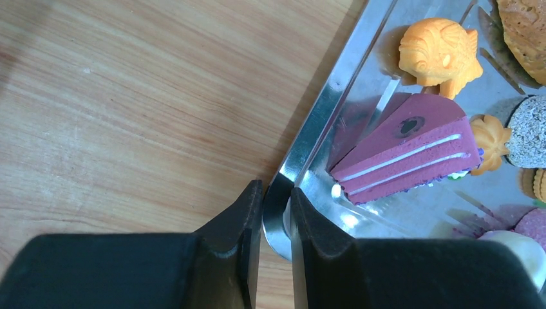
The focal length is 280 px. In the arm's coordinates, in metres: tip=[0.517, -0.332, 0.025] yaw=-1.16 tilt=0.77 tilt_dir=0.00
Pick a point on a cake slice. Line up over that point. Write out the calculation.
Cake slice: at (420, 147)
Where the gripper would land: (276, 191)
Gap right in the picture: about 0.060 m
Gap up in the picture: about 0.026 m
Picture right, in the arm's axes = (cos(yaw), sin(yaw)) = (cos(-1.16), sin(-1.16)) = (0.399, -0.917)
Picture up, in the arm's axes = (-sin(yaw), cos(yaw)) = (0.917, 0.399)
Move = gap right * picture right + gap up * picture up = 0.060 * (0.399, -0.917) + 0.026 * (0.917, 0.399) = (0.048, -0.045) m
Target = tip + move = (0.517, -0.332) + (0.048, -0.045) = (0.565, -0.377) m
Length of the move = sqrt(0.048^2 + (-0.045)^2) = 0.066 m
Lined up before moving (within 0.02 m)? 0.066 >= 0.02, so no
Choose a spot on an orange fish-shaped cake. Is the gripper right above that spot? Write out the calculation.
Orange fish-shaped cake: at (438, 45)
Where the gripper would land: (276, 191)
Gap right in the picture: about 0.081 m
Gap up in the picture: about 0.078 m
Picture right, in the arm's axes = (cos(yaw), sin(yaw)) = (cos(-1.16), sin(-1.16)) = (0.399, -0.917)
Picture up, in the arm's axes = (-sin(yaw), cos(yaw)) = (0.917, 0.399)
Move = gap right * picture right + gap up * picture up = 0.081 * (0.399, -0.917) + 0.078 * (0.917, 0.399) = (0.104, -0.043) m
Target = tip + move = (0.517, -0.332) + (0.104, -0.043) = (0.621, -0.375) m
Length of the move = sqrt(0.104^2 + (-0.043)^2) = 0.113 m
Lined up (within 0.02 m)? 0.113 >= 0.02, so no
